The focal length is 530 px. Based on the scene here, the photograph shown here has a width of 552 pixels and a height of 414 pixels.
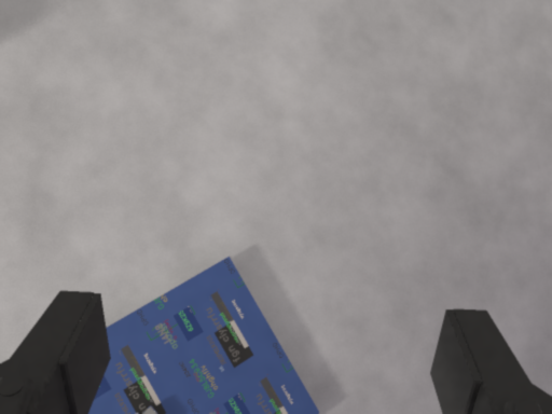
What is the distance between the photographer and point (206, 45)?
40.9cm

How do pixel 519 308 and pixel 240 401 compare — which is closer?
pixel 240 401

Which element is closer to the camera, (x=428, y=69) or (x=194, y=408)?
(x=194, y=408)

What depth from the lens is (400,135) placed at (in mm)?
434

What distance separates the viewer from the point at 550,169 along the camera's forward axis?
0.46 meters

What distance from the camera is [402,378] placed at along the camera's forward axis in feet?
1.29

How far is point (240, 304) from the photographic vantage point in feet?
1.20

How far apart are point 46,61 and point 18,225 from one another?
12.0cm

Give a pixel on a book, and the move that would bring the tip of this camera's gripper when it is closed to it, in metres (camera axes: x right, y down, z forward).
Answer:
(199, 355), offset (-0.050, 0.065, 0.208)

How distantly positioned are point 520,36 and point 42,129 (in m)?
0.42

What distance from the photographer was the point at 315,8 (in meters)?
0.44

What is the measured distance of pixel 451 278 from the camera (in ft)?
1.38

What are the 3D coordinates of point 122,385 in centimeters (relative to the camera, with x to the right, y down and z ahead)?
(-9.9, 11.5, 33.8)

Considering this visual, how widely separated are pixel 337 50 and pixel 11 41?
0.815ft

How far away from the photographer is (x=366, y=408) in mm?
382

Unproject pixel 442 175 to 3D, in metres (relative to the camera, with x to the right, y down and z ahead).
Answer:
(0.138, -0.026, 0.436)

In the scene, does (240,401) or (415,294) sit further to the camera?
(415,294)

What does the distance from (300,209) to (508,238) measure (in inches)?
7.15
